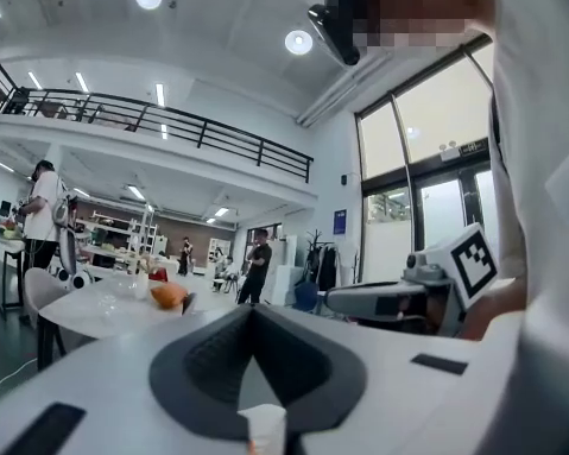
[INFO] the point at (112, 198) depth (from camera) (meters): 5.0
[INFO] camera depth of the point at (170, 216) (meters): 6.4
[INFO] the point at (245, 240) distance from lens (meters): 6.6
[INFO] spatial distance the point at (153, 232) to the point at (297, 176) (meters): 5.9
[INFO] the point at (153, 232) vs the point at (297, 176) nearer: point at (297, 176)
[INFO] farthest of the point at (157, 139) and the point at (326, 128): point at (326, 128)
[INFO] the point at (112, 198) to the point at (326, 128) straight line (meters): 7.9
